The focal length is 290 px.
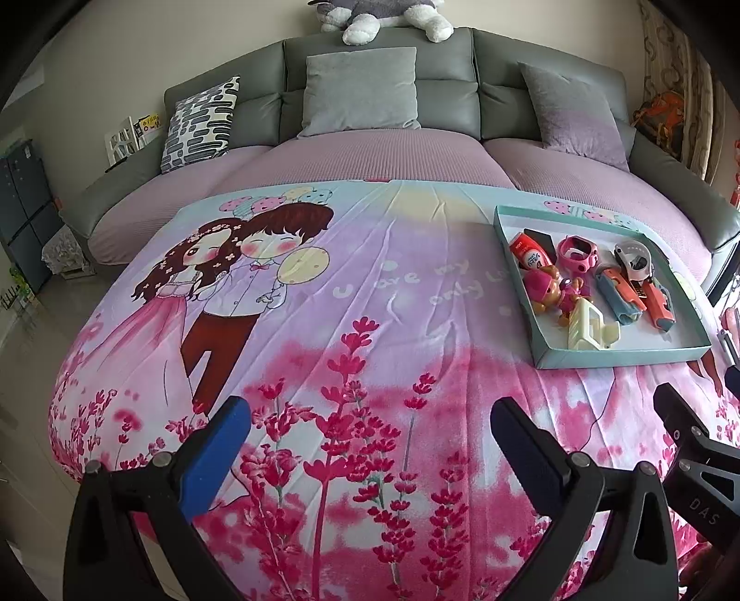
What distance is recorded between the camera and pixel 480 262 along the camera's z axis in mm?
303

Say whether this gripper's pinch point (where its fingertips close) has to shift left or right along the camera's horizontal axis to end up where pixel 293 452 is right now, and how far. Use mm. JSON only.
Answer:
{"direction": "left", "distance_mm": 53}

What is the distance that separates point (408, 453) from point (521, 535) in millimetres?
102

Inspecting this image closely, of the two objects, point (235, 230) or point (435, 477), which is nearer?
point (435, 477)

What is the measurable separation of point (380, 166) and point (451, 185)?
0.578ft

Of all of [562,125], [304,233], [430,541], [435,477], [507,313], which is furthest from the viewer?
[562,125]

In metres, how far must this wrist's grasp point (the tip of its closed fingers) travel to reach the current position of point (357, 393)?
0.086

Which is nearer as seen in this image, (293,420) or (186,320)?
(293,420)

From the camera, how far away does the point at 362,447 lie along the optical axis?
183mm

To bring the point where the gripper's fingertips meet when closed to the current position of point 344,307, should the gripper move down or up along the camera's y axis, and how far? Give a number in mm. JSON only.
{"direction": "up", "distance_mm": 45}

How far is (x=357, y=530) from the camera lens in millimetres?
141

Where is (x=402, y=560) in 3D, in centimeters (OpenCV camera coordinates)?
(2.1, 14.7, 12.5)

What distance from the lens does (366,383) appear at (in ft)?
0.718

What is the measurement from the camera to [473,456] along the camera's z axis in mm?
168

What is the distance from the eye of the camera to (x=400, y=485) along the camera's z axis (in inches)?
6.36

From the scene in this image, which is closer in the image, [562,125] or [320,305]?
[320,305]

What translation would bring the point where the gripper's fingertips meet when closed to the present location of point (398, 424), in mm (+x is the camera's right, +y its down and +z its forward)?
(22, 41, 63)

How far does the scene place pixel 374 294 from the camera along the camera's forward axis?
0.284 metres

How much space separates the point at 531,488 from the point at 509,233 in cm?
33.9

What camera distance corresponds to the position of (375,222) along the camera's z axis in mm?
367

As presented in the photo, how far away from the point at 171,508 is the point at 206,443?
0.101ft

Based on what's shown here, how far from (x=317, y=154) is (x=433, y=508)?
0.753m

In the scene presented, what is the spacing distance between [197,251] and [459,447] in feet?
1.385

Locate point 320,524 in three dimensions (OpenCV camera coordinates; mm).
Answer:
(-31, 132, 145)

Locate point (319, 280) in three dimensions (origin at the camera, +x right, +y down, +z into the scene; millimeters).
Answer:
(-54, -42, 306)

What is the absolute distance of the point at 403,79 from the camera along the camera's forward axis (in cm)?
70.0

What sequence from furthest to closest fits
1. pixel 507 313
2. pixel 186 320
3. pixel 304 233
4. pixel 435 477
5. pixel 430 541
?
pixel 304 233
pixel 186 320
pixel 507 313
pixel 435 477
pixel 430 541
